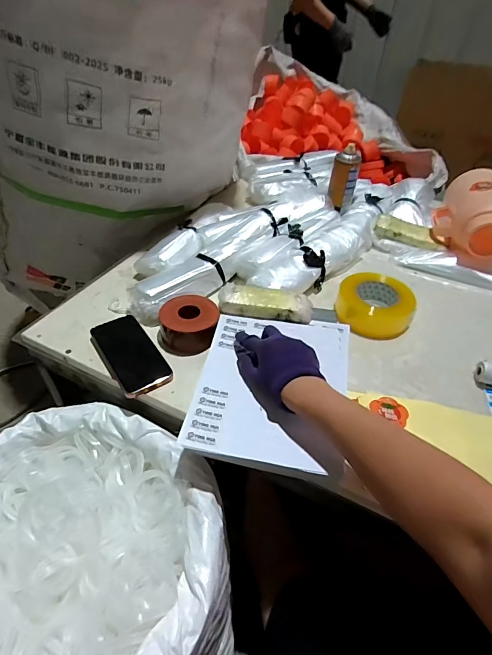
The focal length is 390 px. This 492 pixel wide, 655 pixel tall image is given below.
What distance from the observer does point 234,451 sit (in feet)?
1.574

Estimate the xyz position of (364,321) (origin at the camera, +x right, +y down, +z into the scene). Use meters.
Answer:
(0.220, -0.011, 0.719)

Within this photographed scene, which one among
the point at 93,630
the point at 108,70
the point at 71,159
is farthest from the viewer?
the point at 71,159

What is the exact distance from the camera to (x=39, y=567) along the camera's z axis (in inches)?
17.39

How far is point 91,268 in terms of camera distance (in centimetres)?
98.3

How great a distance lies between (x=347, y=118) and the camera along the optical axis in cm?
184.1

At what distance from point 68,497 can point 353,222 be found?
2.585 ft

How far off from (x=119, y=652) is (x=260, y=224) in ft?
2.329

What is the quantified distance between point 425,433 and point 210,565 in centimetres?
33.2

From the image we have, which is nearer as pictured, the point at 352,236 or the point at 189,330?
the point at 189,330

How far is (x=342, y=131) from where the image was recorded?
1.879 metres

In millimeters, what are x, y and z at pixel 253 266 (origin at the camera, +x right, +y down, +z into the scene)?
(14, -120, 755)

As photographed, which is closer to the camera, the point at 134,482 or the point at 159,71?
the point at 134,482

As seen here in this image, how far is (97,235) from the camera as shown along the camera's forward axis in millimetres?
912

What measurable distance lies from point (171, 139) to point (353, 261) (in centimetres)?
46.7

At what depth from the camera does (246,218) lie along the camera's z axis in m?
0.853

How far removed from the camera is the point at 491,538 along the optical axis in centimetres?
31.3

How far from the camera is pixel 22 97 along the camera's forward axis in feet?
2.386

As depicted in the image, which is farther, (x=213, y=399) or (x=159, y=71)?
(x=159, y=71)

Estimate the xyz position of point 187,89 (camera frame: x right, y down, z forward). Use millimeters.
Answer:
(-115, -465, 757)

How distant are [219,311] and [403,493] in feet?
1.320

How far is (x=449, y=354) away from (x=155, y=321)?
51.5 cm

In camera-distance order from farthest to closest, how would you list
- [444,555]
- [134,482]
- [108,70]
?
[108,70]
[134,482]
[444,555]
